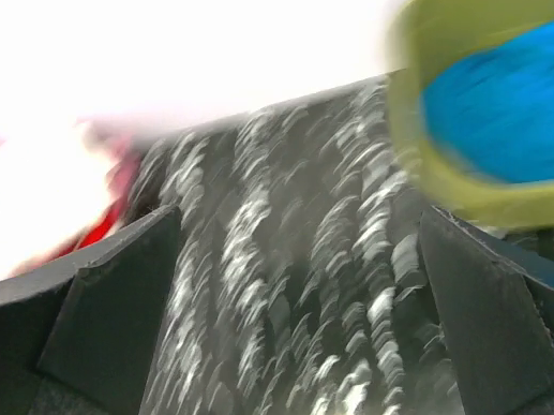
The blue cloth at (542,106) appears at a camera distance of 0.486 metres.
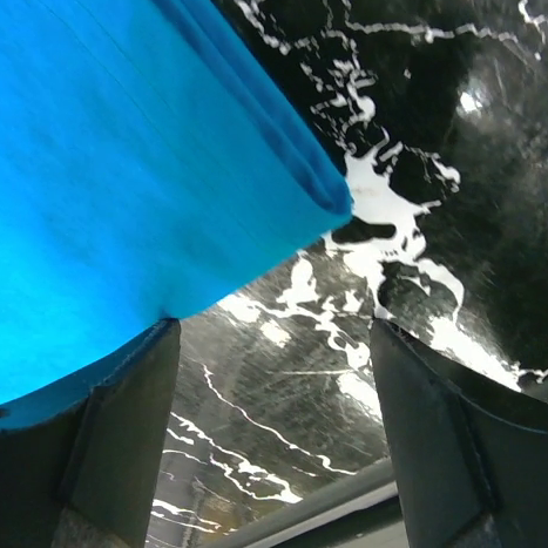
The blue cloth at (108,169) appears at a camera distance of 0.125 metres.
